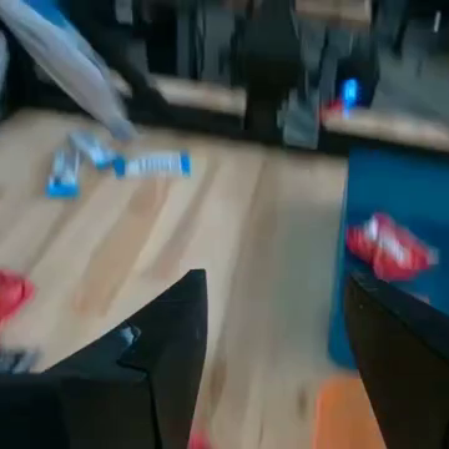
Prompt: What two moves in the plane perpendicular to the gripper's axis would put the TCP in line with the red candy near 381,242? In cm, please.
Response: 12.7 cm right / 11.3 cm down

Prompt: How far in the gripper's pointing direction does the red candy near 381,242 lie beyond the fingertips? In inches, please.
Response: 11.5 in

